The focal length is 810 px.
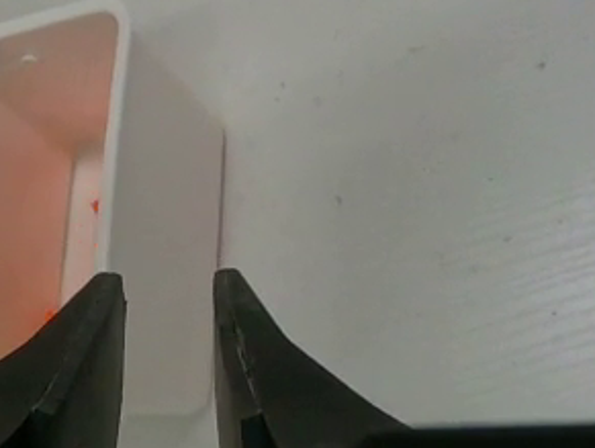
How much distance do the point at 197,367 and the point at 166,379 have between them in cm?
2.7

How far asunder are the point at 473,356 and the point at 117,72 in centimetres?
15.1

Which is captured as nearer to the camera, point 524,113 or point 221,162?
point 524,113

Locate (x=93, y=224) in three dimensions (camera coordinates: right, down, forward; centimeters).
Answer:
(-9.2, 0.0, 35.5)

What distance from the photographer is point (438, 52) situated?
31.6 centimetres

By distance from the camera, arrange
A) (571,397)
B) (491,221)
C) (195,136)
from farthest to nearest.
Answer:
(195,136), (491,221), (571,397)

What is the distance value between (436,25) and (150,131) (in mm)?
123

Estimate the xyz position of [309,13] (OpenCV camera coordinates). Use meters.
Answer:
(0.005, -0.090, 0.344)

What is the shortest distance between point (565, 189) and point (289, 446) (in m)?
0.233

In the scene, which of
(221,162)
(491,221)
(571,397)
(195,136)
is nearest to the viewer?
(571,397)

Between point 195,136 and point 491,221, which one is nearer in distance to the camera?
point 491,221

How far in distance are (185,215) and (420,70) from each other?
106mm

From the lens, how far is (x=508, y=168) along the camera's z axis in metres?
0.294

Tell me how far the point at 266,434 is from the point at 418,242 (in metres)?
0.227

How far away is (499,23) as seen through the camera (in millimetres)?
309

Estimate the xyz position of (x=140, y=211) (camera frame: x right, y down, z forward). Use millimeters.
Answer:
(-52, -4, 261)

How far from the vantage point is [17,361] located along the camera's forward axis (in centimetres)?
9.7

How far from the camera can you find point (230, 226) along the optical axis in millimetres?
332

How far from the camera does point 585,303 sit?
27.3 centimetres

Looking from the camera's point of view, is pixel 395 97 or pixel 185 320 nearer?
pixel 185 320

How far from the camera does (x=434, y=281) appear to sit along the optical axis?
0.294 m

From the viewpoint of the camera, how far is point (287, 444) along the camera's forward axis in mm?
73

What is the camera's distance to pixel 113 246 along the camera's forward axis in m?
0.242
